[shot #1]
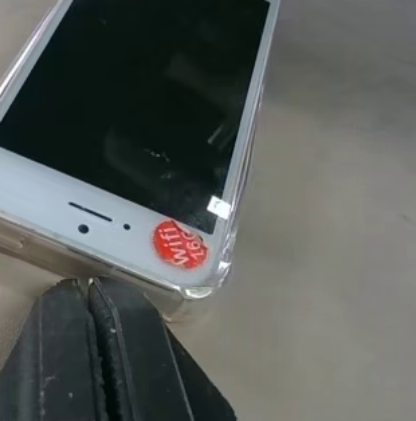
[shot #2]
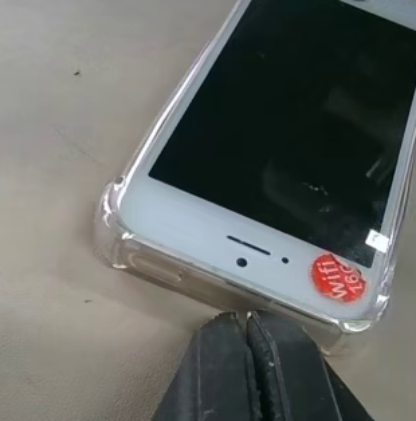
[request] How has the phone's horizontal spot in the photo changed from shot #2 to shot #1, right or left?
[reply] Left
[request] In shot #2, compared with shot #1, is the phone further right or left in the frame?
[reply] Right
